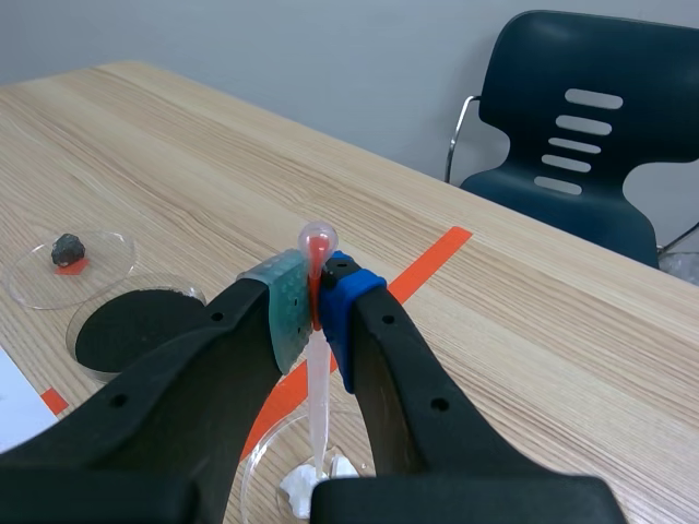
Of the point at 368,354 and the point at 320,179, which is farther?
the point at 320,179

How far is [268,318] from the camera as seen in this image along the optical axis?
100mm

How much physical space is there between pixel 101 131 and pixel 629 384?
605mm

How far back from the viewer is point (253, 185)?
1.465ft

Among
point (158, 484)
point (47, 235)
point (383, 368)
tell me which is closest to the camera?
point (158, 484)

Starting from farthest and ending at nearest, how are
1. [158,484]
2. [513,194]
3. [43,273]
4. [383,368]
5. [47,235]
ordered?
[513,194] → [47,235] → [43,273] → [383,368] → [158,484]

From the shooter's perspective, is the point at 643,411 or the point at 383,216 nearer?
the point at 643,411

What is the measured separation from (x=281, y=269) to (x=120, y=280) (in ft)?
0.91

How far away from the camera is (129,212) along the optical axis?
400 mm

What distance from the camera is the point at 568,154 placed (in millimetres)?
946

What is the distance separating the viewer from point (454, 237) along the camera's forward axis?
397mm

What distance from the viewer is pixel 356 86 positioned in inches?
40.09

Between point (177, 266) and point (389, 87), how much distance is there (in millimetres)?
808

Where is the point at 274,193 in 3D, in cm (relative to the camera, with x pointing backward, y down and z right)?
(-43.6, -6.7, -8.3)

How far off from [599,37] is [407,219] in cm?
68.4

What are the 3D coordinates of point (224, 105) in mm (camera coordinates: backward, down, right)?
(-602, -219, -187)

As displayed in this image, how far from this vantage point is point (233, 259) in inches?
14.13

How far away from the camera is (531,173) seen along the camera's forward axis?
100.8 cm

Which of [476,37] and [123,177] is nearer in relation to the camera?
[123,177]

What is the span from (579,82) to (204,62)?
2.756ft

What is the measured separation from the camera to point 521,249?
387mm

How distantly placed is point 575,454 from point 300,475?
15.8 centimetres

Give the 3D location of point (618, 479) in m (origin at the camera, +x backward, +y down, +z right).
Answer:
(-0.236, 0.123, 0.147)
